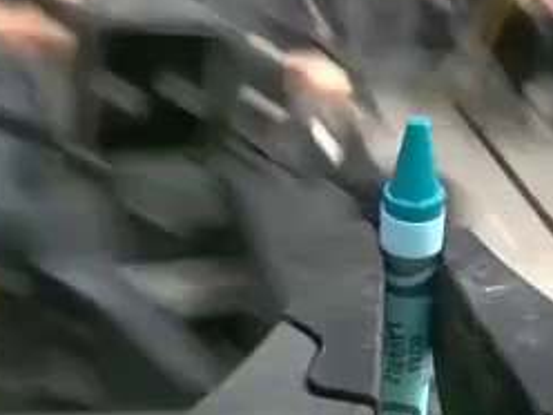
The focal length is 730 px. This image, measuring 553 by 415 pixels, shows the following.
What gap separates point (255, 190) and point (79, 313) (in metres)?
0.054

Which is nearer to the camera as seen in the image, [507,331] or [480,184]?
[507,331]

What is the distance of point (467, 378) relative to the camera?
83mm

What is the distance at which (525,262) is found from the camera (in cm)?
278.0

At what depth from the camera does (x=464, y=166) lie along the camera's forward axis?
11.852 ft

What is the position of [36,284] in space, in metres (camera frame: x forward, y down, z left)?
(0.174, 0.017, 0.054)

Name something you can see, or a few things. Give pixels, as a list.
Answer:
- teal-blue crayon (402, 335)

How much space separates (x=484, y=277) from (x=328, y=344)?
0.084ft

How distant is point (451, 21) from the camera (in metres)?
4.296

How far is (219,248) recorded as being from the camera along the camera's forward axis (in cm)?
20.4

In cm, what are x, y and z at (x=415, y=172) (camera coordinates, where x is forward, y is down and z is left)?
(8.9, -0.4, -1.8)

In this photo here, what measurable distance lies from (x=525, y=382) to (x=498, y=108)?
4.666m

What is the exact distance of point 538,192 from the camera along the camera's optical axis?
3.461m

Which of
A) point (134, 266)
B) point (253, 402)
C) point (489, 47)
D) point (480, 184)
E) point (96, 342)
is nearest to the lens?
point (253, 402)

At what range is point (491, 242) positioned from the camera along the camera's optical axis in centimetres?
290.1

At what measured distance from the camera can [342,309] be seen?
7.9 cm

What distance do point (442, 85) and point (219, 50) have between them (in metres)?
4.426
